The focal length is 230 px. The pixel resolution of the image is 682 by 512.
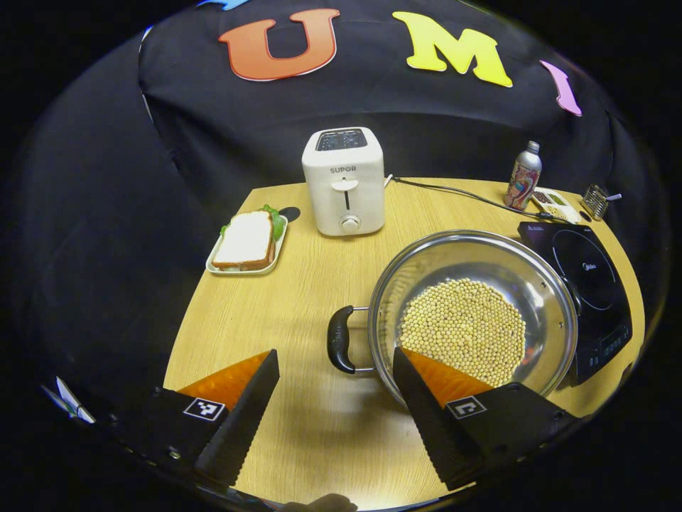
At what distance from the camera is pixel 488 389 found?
72 mm

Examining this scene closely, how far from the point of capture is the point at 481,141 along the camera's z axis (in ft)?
1.60

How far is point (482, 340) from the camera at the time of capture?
22.7 cm

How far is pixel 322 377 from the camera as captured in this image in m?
0.23

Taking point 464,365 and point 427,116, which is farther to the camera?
point 427,116

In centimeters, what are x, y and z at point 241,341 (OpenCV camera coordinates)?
(-13.7, 13.3, 27.2)

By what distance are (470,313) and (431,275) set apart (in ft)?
0.26

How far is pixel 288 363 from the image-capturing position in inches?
9.70

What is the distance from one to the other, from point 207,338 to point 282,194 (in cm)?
43.1

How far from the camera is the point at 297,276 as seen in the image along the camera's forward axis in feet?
1.15

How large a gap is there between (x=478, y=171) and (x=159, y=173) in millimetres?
995

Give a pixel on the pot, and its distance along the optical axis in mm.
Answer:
[472, 313], 256 mm

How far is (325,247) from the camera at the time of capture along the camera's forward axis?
391 millimetres

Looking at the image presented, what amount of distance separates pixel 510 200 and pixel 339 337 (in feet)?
1.72

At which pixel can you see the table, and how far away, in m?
[284, 299], 0.319 m

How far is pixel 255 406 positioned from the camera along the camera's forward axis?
85mm

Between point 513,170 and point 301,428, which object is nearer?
point 301,428

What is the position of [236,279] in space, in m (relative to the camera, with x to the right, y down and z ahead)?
(-0.178, 0.044, 0.358)

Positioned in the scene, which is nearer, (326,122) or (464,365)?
(464,365)
